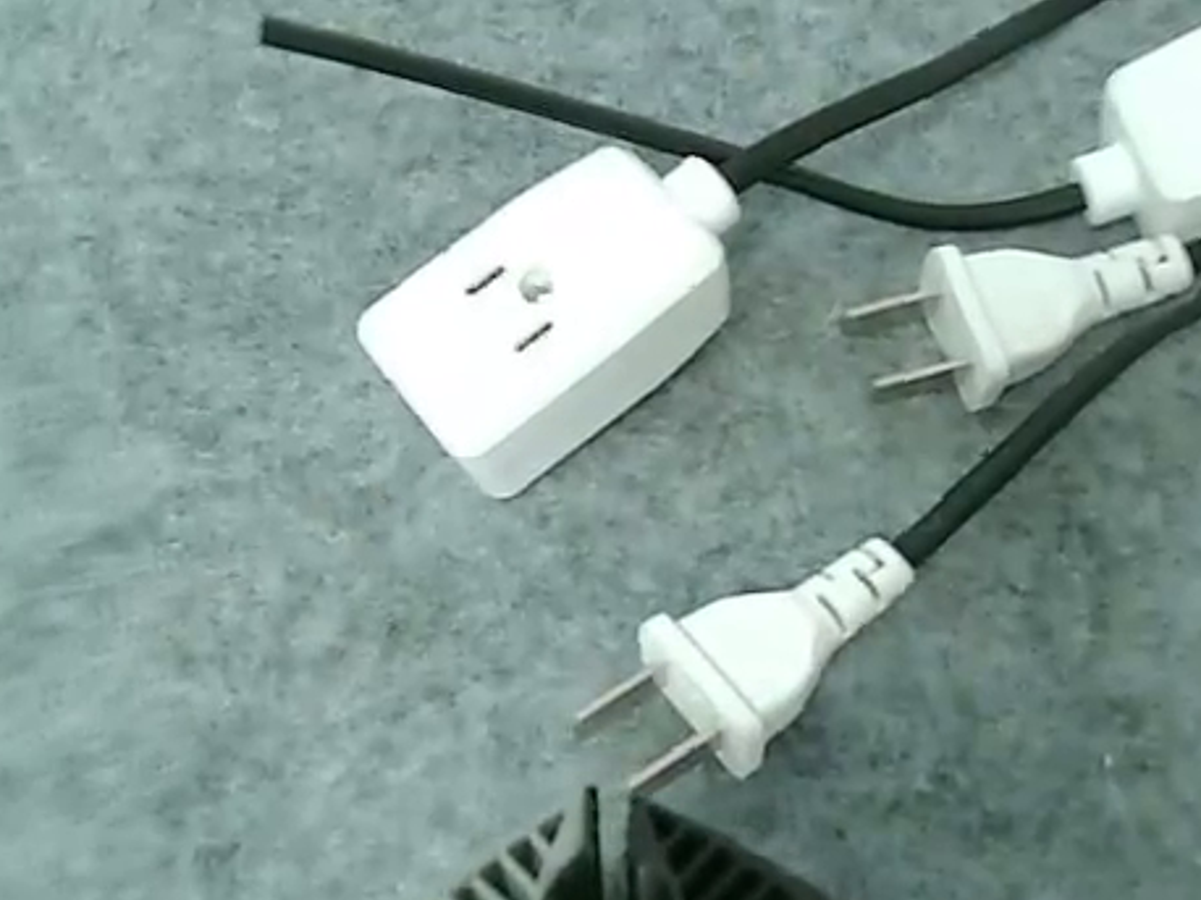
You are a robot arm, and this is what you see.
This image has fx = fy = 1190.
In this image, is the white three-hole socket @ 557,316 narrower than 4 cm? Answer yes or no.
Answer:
Yes
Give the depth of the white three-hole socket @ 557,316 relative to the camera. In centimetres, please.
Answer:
About 15.0 cm
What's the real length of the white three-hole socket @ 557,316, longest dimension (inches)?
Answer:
About 2.0 in
